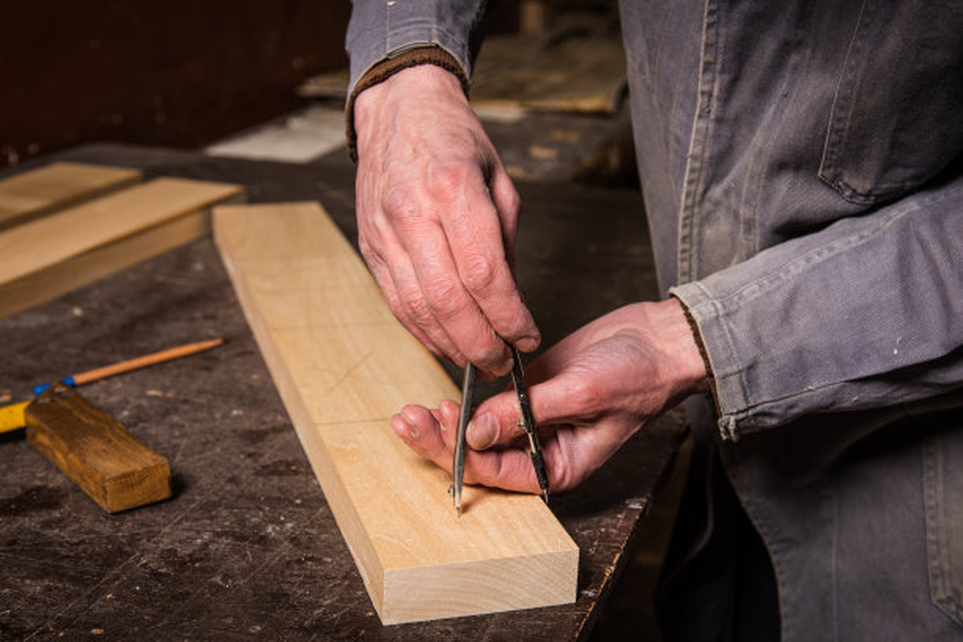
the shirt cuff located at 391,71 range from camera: 32.7 inches
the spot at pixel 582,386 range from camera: 29.8 inches
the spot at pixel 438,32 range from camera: 33.0 inches
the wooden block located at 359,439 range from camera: 31.2 inches
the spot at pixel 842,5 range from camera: 30.9 inches
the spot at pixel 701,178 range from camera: 34.7 inches
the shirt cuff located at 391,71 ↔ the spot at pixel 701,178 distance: 8.3 inches
